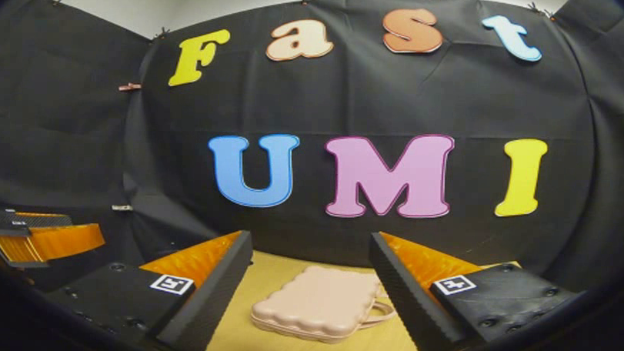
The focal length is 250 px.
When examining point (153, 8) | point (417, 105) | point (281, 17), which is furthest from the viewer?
point (153, 8)

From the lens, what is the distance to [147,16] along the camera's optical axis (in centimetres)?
131.6

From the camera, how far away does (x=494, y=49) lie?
575mm

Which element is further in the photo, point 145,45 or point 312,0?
point 145,45

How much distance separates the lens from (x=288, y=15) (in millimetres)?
788

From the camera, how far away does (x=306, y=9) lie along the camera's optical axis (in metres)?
0.77

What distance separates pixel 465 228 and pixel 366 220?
1.062ft

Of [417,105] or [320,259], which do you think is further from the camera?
[320,259]

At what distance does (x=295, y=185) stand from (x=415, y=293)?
72.7 cm

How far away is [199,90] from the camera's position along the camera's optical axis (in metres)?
0.88

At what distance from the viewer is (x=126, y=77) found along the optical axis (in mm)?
841

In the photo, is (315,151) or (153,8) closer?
(315,151)

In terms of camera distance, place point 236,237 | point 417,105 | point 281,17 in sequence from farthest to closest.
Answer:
point 281,17
point 417,105
point 236,237

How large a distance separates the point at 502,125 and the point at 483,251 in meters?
0.46

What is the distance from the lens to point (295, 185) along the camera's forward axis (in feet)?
2.63

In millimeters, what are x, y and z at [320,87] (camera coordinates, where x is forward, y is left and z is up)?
(764, -29, 331)

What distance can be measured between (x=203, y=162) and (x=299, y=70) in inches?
21.06

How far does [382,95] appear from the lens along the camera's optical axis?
0.70 m

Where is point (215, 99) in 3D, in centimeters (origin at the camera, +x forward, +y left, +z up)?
(85.8, 37.8, 32.7)

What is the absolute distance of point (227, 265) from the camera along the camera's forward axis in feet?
0.35

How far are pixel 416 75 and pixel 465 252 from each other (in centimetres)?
68.1

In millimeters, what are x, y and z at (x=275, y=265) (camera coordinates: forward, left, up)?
(920, 144, -414)

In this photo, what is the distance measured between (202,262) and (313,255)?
779 mm
